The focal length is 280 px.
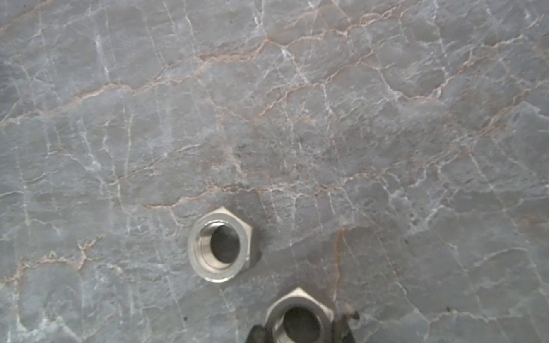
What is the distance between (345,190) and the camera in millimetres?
110

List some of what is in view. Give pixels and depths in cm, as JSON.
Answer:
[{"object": "silver nut", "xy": [299, 301], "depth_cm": 9.8}]

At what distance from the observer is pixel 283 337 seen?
98 mm

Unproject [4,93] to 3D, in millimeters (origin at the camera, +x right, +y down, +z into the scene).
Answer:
(-137, -36, 155)

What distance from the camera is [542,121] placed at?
0.099 m

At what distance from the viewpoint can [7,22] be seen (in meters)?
0.163

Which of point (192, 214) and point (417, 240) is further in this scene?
point (192, 214)

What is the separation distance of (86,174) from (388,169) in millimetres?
134

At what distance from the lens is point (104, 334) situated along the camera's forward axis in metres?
0.120

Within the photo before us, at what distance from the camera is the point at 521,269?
0.092m

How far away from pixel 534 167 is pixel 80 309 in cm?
19.1

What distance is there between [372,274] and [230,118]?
0.084 metres

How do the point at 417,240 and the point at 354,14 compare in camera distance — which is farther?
the point at 354,14

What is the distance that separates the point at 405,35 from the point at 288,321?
0.117 m

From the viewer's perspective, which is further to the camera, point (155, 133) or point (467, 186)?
point (155, 133)

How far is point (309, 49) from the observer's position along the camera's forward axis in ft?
0.405

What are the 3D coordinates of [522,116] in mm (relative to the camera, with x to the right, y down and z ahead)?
(94, -19, 100)

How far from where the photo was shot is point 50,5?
6.26 inches
